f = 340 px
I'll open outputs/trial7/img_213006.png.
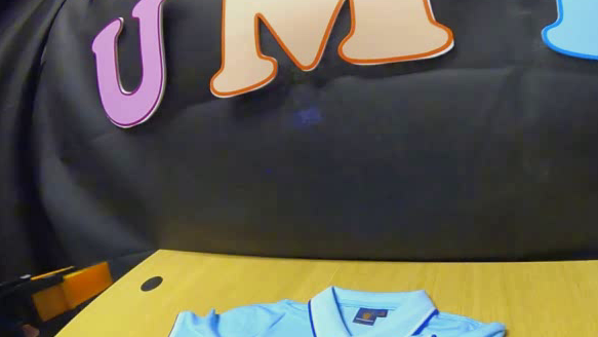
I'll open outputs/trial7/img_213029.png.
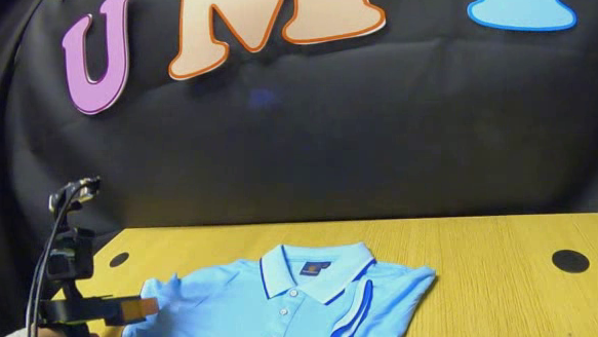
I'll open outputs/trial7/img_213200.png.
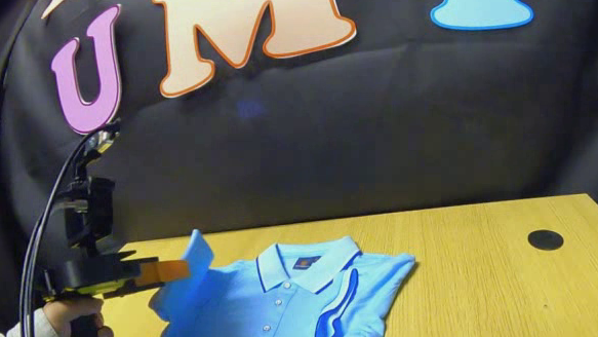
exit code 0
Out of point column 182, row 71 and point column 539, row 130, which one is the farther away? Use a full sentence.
As for point column 182, row 71 and point column 539, row 130, the farther away is point column 182, row 71.
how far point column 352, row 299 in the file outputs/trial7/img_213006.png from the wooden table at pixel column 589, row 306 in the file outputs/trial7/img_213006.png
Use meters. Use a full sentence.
The Euclidean distance from point column 352, row 299 in the file outputs/trial7/img_213006.png to the wooden table at pixel column 589, row 306 in the file outputs/trial7/img_213006.png measures 0.313 m.
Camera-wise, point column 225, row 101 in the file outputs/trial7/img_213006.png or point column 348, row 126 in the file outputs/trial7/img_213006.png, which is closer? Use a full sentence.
Between point column 225, row 101 in the file outputs/trial7/img_213006.png and point column 348, row 126 in the file outputs/trial7/img_213006.png, the one more in the foreground is point column 348, row 126 in the file outputs/trial7/img_213006.png.
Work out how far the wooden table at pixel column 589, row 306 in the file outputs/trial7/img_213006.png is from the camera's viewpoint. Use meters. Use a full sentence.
The picture puts the wooden table at pixel column 589, row 306 in the file outputs/trial7/img_213006.png at a depth of 0.237 m.
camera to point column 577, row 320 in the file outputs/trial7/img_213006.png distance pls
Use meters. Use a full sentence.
Looking through the camera, point column 577, row 320 in the file outputs/trial7/img_213006.png is about 0.228 m away.
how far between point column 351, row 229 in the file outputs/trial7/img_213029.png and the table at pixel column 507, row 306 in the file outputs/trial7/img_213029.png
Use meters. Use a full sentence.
distance from point column 351, row 229 in the file outputs/trial7/img_213029.png to the table at pixel column 507, row 306 in the file outputs/trial7/img_213029.png is roughly 0.284 m
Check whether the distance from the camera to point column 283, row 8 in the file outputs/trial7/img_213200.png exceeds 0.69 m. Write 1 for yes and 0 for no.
0
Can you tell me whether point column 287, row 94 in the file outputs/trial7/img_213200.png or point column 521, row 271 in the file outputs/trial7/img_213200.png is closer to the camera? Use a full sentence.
Of point column 521, row 271 in the file outputs/trial7/img_213200.png and point column 287, row 94 in the file outputs/trial7/img_213200.png, the one nearer the lens is point column 521, row 271 in the file outputs/trial7/img_213200.png.
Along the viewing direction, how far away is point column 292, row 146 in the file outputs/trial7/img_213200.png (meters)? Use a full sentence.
Along the camera's viewing axis, point column 292, row 146 in the file outputs/trial7/img_213200.png is 0.554 m out.
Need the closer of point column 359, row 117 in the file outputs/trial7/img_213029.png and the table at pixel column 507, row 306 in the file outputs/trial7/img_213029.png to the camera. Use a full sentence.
Weighing point column 359, row 117 in the file outputs/trial7/img_213029.png against the table at pixel column 507, row 306 in the file outputs/trial7/img_213029.png for camera distance, the nearer is the table at pixel column 507, row 306 in the file outputs/trial7/img_213029.png.
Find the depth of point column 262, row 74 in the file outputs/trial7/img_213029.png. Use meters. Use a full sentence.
Measured from the camera, point column 262, row 74 in the file outputs/trial7/img_213029.png is 0.487 m away.
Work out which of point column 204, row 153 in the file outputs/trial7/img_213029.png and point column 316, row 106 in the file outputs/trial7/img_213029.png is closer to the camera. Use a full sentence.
From the camera's viewpoint, the closer of point column 204, row 153 in the file outputs/trial7/img_213029.png and point column 316, row 106 in the file outputs/trial7/img_213029.png is point column 316, row 106 in the file outputs/trial7/img_213029.png.
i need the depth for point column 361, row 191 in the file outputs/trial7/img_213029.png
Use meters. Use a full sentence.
The estimated depth of point column 361, row 191 in the file outputs/trial7/img_213029.png from the camera is 0.516 m.
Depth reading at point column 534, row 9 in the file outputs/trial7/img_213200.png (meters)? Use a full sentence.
From the lens, point column 534, row 9 in the file outputs/trial7/img_213200.png is about 0.378 m away.
